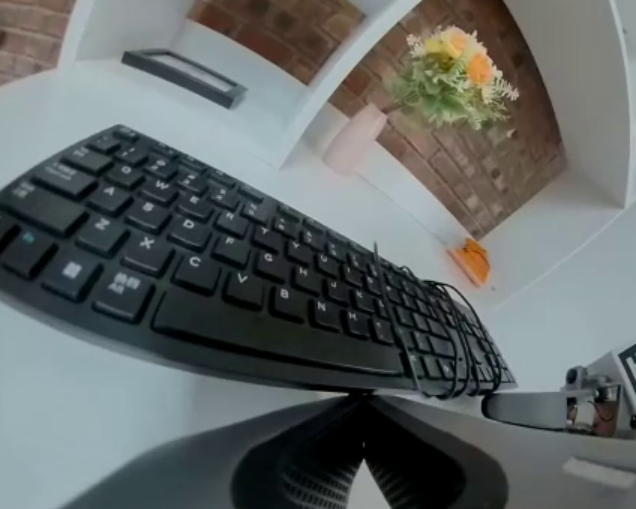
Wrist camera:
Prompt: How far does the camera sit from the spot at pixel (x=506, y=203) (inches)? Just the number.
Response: 26.9

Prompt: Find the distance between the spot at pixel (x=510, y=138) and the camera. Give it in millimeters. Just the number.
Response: 515

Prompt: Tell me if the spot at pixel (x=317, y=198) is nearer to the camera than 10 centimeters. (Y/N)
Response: N

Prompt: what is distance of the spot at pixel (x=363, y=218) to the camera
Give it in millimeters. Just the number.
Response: 340

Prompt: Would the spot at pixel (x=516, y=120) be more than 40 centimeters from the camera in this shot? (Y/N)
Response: Y

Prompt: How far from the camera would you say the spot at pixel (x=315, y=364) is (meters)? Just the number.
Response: 0.097

